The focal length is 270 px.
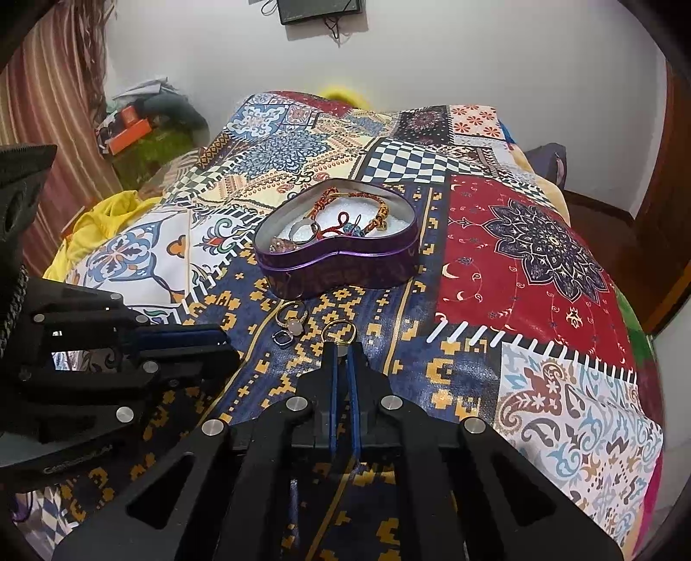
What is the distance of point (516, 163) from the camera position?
1.332 feet

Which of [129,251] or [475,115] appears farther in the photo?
[475,115]

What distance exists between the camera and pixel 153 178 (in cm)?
97.7

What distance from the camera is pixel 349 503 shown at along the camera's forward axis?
0.241 feet

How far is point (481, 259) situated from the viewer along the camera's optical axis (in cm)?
15.2

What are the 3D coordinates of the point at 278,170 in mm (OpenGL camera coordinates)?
(-65, 128, -273)

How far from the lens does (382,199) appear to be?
0.593 ft

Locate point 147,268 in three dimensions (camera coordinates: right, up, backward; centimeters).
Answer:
(-15.1, 1.3, -17.4)

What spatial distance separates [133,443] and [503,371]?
0.150m

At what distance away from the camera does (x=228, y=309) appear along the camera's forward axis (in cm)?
15.7

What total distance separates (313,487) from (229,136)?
2.070ft

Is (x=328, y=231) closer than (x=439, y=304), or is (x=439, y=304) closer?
(x=439, y=304)

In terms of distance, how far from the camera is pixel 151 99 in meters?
1.010

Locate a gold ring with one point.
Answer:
(338, 332)

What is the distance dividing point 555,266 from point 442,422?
14.6 cm

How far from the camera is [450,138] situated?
0.485 metres

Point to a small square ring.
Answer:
(282, 339)

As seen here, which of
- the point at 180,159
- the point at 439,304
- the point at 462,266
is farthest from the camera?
the point at 180,159

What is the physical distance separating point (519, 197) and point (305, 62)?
137.7 cm
